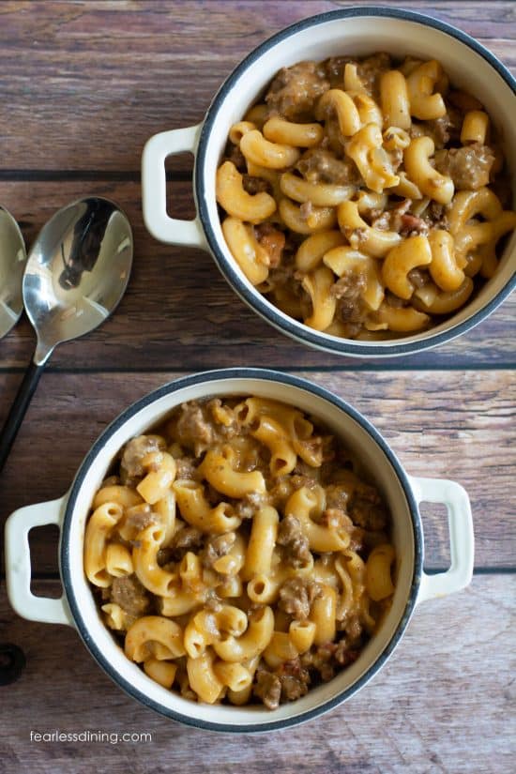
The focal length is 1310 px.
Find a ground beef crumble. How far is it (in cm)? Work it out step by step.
Position in the image: (296, 90)
Edges: (269, 115), (323, 66)
Size in pixels = √((323 − 269)² + (115 − 66)²) = 73 px
True size ≈ 2.7 cm
Distance = focal length × true size / size in pixels = 1310 × 2.7 / 73 = 48.5 cm
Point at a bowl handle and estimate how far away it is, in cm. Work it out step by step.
Position in the image: (456, 536)
Edges: (444, 478), (451, 593)
Size in pixels = √((451 − 444)² + (593 − 478)²) = 115 px
True size ≈ 4.1 cm
Distance = focal length × true size / size in pixels = 1310 × 4.1 / 115 = 46.7 cm
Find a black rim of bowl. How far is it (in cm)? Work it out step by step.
Position in the image: (209, 379)
Edges: (220, 728), (254, 371)
Size in pixels = √((254 − 220)² + (728 − 371)²) = 359 px
True size ≈ 12.6 cm
Distance = focal length × true size / size in pixels = 1310 × 12.6 / 359 = 46.0 cm
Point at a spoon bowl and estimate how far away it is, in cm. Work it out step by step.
Position in the image: (77, 272)
Edges: (37, 364), (107, 201)
Size in pixels = √((107 − 37)² + (364 − 201)²) = 177 px
True size ≈ 7.0 cm
Distance = focal length × true size / size in pixels = 1310 × 7.0 / 177 = 51.8 cm
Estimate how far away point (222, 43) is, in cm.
52.5
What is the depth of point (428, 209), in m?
0.490
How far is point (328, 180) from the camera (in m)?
0.478
